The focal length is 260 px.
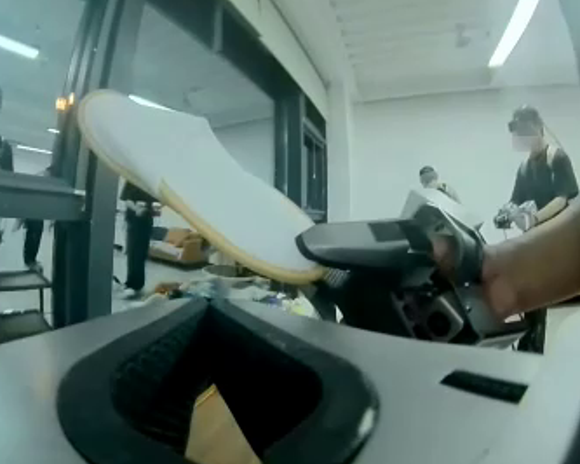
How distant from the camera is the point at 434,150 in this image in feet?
11.43

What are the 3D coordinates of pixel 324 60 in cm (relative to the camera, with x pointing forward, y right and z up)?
(241.7, 45.3, 171.3)

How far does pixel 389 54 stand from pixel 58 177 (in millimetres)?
3517

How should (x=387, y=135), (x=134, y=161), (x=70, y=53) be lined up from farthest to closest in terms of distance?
(x=387, y=135), (x=70, y=53), (x=134, y=161)

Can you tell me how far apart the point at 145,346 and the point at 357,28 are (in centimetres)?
317.0

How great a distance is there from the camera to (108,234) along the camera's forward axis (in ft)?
1.87

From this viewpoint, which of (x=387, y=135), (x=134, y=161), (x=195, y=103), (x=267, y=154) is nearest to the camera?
(x=134, y=161)

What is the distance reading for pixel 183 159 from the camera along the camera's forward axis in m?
0.19

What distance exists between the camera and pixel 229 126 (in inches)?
64.05

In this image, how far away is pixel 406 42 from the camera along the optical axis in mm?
2526

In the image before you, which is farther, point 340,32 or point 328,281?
point 340,32

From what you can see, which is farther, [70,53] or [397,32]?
[397,32]

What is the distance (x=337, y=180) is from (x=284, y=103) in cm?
114.3

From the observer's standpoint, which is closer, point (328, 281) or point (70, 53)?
point (328, 281)

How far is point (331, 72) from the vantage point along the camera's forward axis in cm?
270.7

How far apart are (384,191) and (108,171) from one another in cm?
355.4

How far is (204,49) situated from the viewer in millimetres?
1280

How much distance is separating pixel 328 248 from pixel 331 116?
10.297 feet

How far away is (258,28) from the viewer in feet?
4.13

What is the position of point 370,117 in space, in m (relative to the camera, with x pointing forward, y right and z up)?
(3.653, 1.213, 1.566)

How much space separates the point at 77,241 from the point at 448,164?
13.313 feet

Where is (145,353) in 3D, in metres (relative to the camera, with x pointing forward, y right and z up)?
(0.069, -0.040, -0.038)

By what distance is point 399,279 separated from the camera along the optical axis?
7.77 inches
